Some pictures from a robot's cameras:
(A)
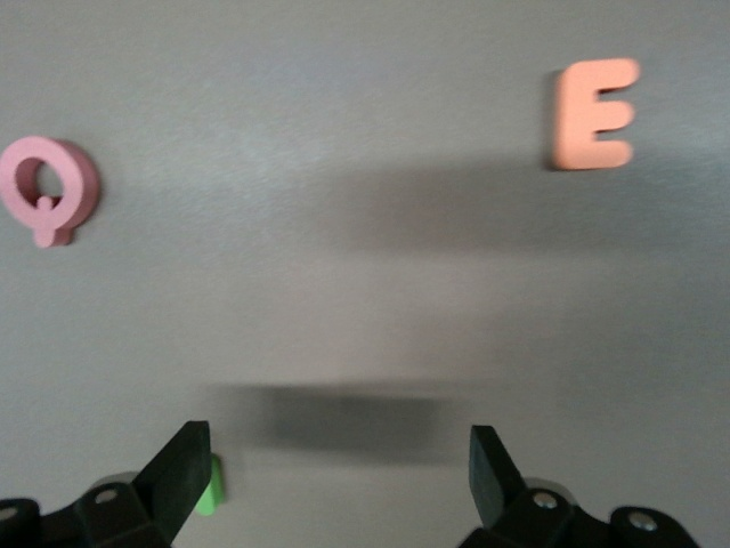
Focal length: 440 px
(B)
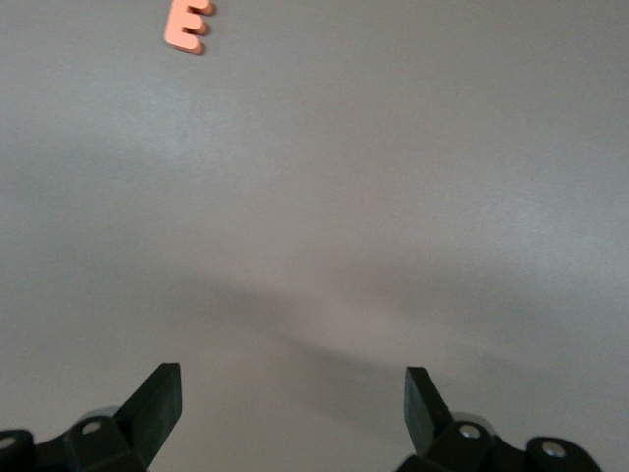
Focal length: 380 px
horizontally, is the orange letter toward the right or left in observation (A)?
right
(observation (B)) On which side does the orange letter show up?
left
